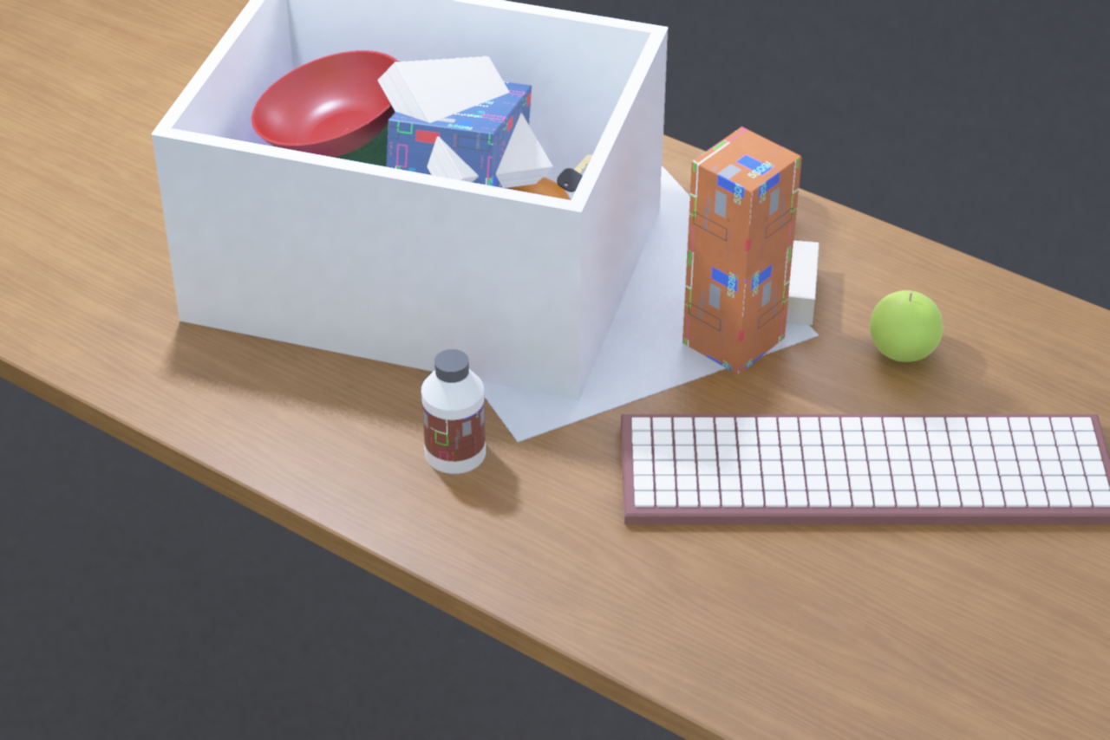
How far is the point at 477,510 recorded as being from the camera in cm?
193.0

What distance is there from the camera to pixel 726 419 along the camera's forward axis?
78.43 inches

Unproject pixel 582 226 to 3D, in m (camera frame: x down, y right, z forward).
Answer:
(-0.124, 0.024, 1.904)

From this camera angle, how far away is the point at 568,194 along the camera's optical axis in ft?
7.397

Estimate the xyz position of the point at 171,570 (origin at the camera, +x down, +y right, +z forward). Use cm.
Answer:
(27.6, -52.7, 302.6)

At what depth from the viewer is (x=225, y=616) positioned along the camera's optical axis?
296.3 centimetres

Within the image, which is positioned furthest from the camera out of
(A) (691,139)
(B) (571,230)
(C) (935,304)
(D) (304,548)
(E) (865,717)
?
(A) (691,139)

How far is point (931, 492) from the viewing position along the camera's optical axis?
1923 mm

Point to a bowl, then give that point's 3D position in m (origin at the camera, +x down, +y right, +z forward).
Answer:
(326, 105), at (-0.257, -0.221, 2.133)

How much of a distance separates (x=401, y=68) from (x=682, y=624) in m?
0.578

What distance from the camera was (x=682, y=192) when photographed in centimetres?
227.2

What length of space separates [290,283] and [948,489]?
62.9 centimetres

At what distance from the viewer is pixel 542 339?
199.8 centimetres

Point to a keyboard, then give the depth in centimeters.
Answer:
[865,469], 194.5 centimeters

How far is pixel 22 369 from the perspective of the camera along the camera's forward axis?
2070 mm

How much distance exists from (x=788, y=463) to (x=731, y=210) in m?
0.230

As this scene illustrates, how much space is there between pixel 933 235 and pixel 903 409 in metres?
1.603

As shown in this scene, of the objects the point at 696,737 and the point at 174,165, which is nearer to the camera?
the point at 696,737

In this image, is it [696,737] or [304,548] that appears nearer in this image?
[696,737]
